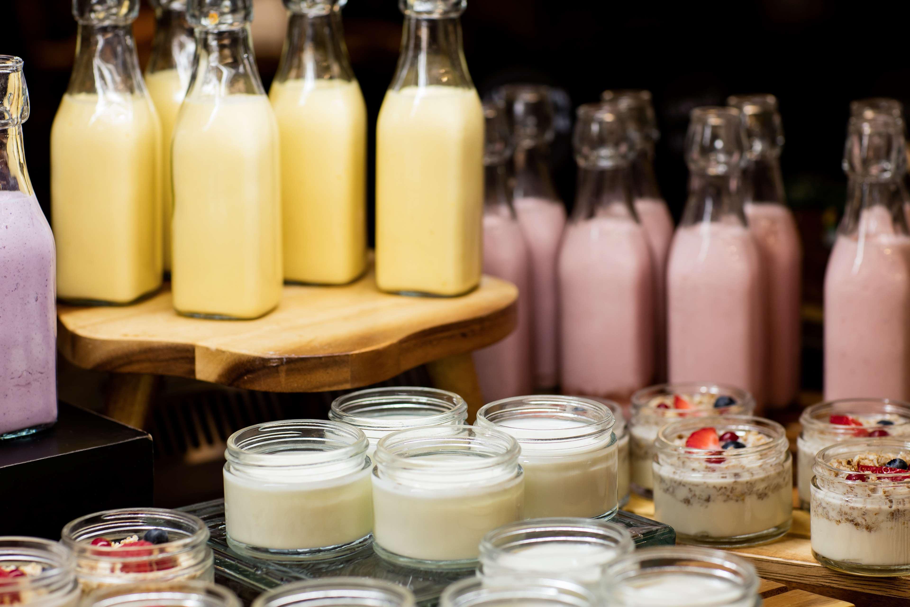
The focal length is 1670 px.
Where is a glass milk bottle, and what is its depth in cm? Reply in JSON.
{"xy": [773, 242], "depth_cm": 113.2}
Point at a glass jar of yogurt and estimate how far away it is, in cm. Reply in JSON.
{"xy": [444, 493], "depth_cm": 77.5}
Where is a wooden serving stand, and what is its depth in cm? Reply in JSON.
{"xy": [290, 341], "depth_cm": 90.3}
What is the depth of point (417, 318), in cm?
95.0
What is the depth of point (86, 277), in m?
0.96
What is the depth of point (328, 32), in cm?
99.6
